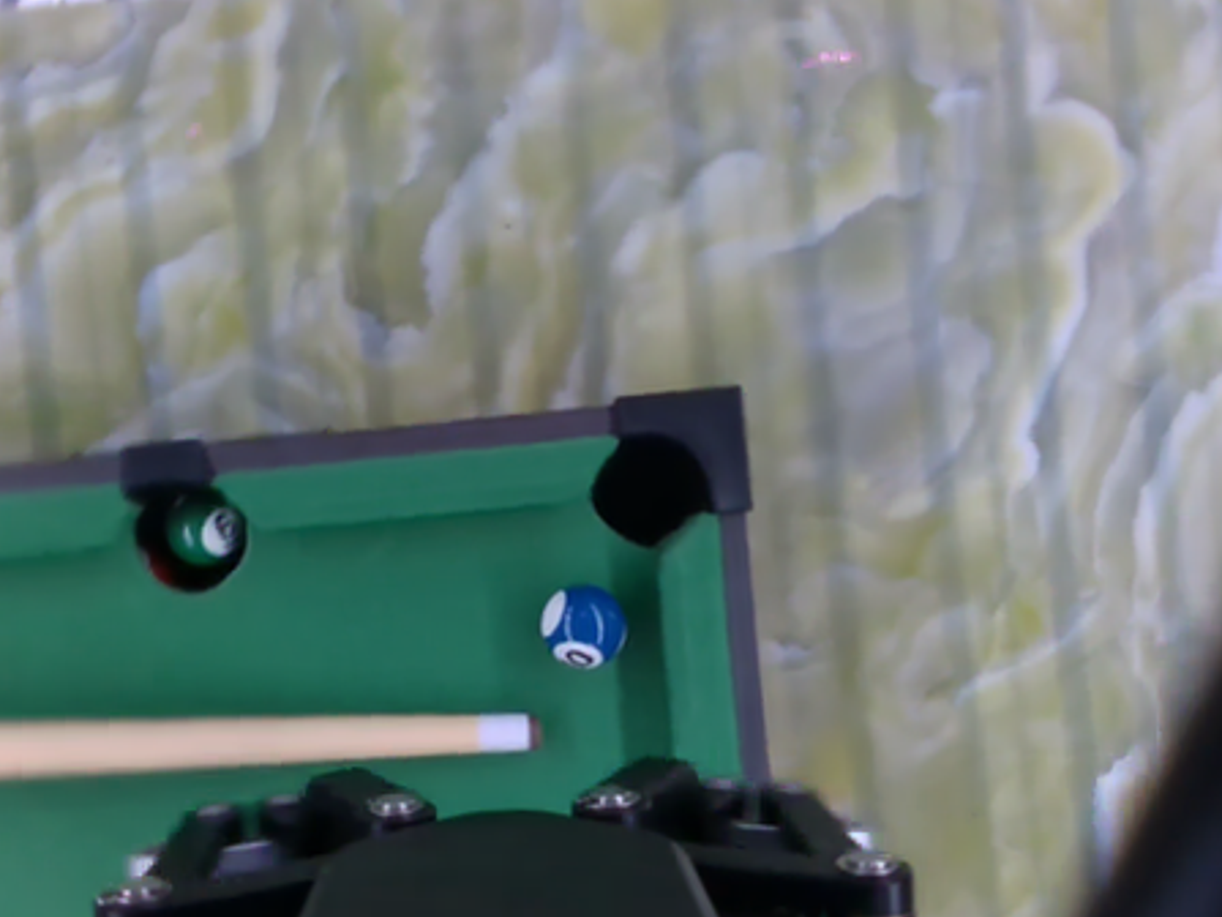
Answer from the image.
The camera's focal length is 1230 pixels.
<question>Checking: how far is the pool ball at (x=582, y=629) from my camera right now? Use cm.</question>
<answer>36.9 cm</answer>
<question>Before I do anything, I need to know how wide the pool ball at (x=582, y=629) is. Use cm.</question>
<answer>2.6 cm</answer>
